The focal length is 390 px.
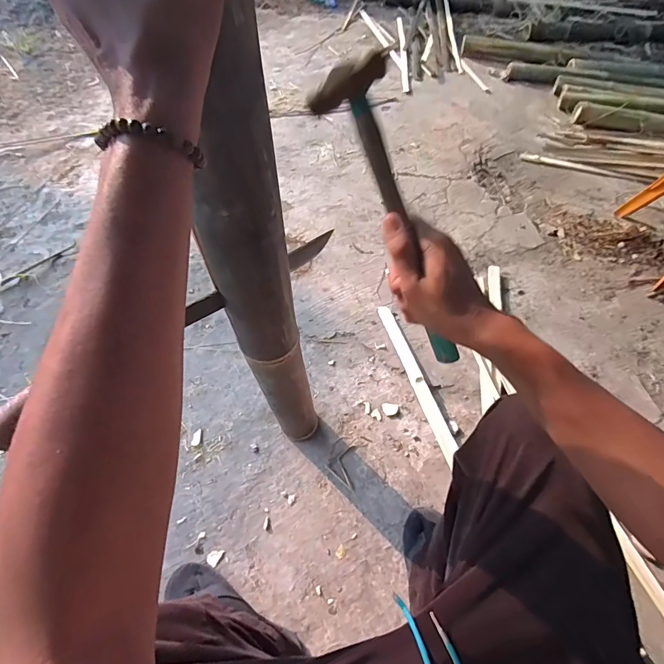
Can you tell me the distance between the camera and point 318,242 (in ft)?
1.724

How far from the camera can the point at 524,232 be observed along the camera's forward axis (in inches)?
52.58

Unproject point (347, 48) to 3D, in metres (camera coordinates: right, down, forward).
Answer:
(0.092, -1.658, 2.289)

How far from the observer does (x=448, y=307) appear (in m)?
0.328

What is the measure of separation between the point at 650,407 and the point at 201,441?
113.3 centimetres

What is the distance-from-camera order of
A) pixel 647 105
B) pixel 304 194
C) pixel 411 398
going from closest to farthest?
pixel 411 398
pixel 304 194
pixel 647 105

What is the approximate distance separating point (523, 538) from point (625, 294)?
1084 millimetres

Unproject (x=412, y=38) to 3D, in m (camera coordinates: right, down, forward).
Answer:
(0.472, -1.715, 2.291)

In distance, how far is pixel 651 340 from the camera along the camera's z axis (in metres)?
1.124

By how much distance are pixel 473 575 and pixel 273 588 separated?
507 millimetres

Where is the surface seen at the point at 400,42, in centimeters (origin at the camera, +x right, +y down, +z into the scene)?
(40.0, -168.6, 228.0)

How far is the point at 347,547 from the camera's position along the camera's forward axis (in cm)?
80.6

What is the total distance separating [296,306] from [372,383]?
329mm

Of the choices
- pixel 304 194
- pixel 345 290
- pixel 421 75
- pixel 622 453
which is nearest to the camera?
pixel 622 453

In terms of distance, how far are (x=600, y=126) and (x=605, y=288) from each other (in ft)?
3.777

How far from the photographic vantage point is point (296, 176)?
1.539m

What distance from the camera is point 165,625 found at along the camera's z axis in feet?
1.171

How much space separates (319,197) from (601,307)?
3.268 ft

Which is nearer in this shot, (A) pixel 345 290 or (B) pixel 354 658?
(B) pixel 354 658

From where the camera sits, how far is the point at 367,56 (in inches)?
11.33

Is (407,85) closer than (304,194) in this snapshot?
No

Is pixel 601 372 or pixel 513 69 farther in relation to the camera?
pixel 513 69

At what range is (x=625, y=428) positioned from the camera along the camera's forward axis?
28.8 cm
